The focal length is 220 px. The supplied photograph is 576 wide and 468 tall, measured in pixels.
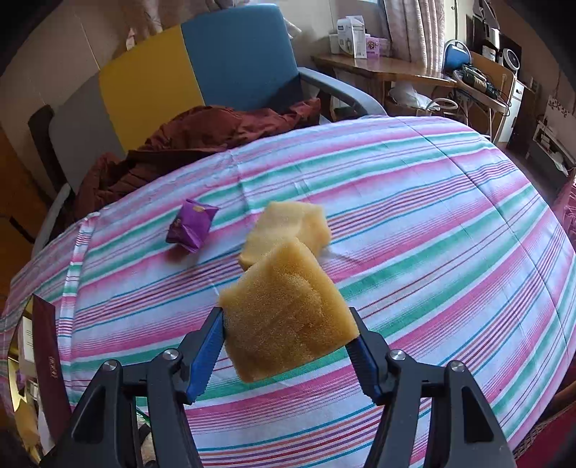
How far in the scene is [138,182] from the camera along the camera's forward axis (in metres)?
0.39

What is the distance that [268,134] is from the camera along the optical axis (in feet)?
1.29

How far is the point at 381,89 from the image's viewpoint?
0.56 metres

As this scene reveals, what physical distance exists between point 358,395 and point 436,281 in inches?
4.89

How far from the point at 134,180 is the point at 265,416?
0.49m

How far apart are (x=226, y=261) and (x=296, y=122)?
0.37 meters

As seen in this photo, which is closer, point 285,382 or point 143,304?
point 285,382

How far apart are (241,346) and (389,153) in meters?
0.32

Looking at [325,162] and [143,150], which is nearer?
[325,162]

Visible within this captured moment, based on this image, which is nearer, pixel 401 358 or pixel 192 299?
pixel 401 358

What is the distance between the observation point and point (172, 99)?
1.927 ft

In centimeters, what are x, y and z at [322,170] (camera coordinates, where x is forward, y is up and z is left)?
(27.3, 10.7, -5.1)

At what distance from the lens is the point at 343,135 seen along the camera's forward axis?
12.37 inches

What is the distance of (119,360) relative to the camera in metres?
0.17

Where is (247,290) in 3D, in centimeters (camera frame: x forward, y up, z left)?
(10.5, -1.9, 1.7)

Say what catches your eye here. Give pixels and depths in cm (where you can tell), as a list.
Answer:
- cluttered wooden desk (389, 68)
- brown-red garment (194, 140): 39.1 cm
- purple snack packet (191, 225): 22.1 cm
- yellow sponge (288, 313): 9.4 cm

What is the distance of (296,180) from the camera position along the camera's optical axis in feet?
0.88

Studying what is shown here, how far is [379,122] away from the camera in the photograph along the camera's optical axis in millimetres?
333
